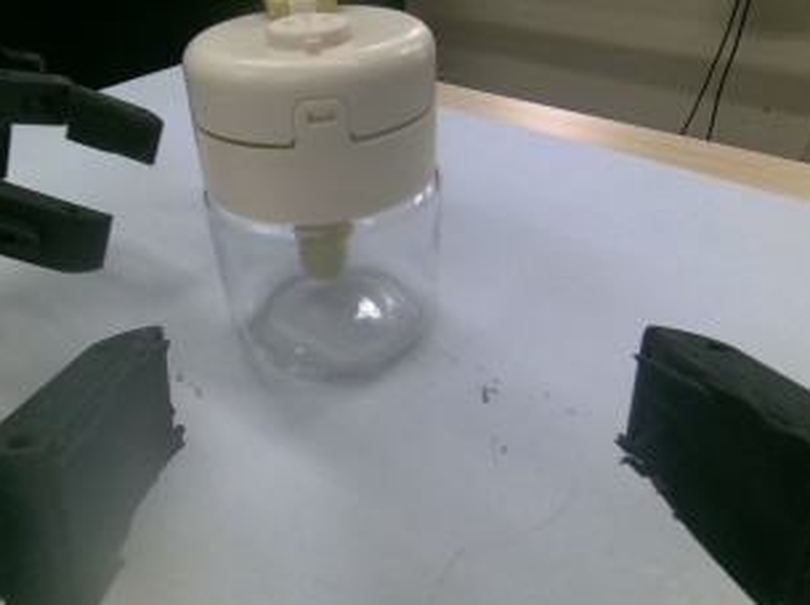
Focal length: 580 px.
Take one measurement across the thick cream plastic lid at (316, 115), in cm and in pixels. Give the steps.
Real size ~ 6.9 cm
Edges: (197, 127), (430, 105)
Size in pixels = sqrt((430 - 197)**2 + (127 - 105)**2) = 234 px
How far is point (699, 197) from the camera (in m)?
0.307
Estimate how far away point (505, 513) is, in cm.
17.3
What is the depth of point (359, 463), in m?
0.190
